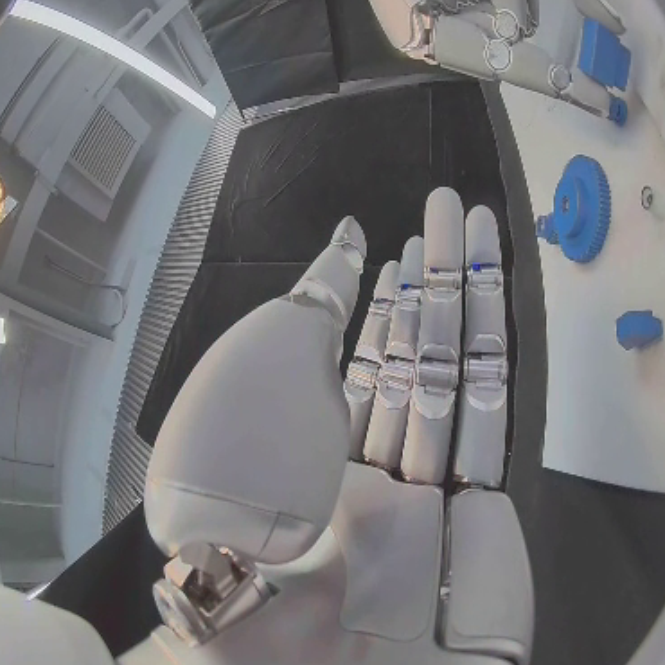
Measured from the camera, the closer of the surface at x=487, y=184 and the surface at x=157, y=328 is the surface at x=487, y=184.
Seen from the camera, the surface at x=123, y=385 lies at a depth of 1.29 m.
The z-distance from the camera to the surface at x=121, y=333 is 1.39 m.
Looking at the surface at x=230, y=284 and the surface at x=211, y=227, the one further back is the surface at x=211, y=227.
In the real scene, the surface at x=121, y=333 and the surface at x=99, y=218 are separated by 0.88 m, point to point.
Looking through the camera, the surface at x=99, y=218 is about 1.40 m away.
